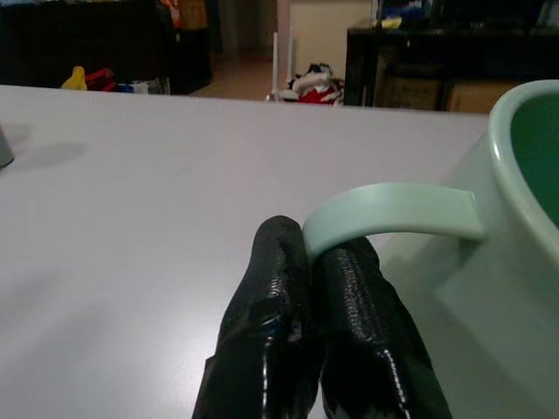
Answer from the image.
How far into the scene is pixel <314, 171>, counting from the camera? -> The depth is 36.3 cm.
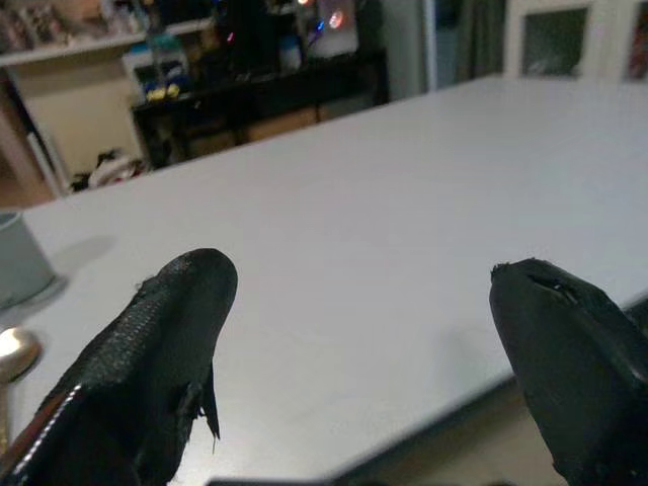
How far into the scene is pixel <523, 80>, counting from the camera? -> The depth is 90.2 cm.
